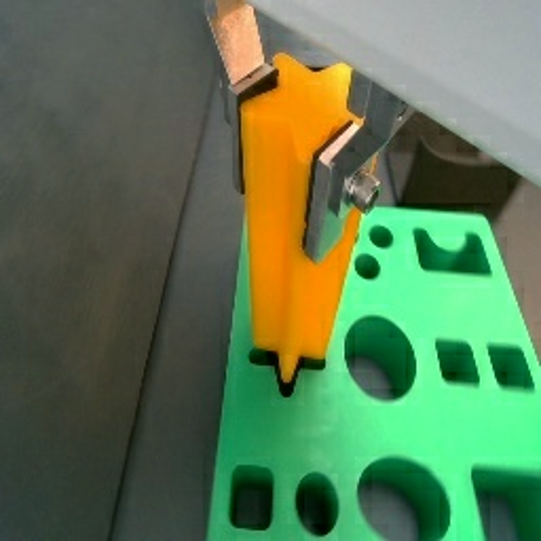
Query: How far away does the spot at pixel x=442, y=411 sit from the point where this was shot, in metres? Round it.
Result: 0.23 m
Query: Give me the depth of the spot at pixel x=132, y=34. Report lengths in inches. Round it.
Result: 15 in
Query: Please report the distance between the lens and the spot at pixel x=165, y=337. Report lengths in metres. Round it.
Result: 0.31 m
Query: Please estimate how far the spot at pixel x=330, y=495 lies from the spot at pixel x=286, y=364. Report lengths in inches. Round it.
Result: 3 in
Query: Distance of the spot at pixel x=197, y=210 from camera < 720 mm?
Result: yes
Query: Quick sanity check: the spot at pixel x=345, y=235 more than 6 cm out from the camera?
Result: yes
